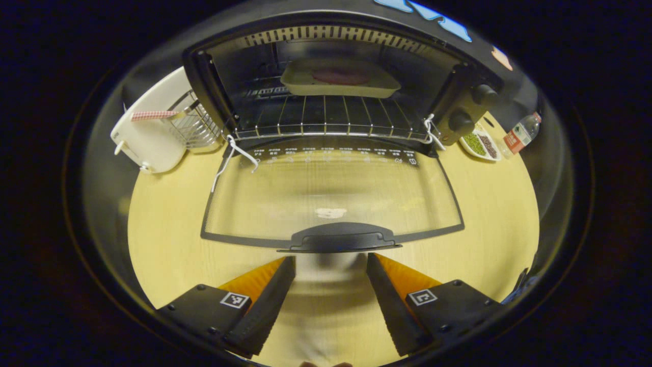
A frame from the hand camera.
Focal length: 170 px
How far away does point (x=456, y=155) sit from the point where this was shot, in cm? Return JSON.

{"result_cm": 22.4}

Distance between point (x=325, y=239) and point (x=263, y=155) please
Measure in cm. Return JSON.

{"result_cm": 15.2}

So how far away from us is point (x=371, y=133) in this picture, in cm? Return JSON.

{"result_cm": 19.8}

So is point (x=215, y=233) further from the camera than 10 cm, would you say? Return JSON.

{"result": true}

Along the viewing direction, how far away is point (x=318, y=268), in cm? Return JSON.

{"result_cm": 15.3}

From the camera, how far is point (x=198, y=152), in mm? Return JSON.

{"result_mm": 210}

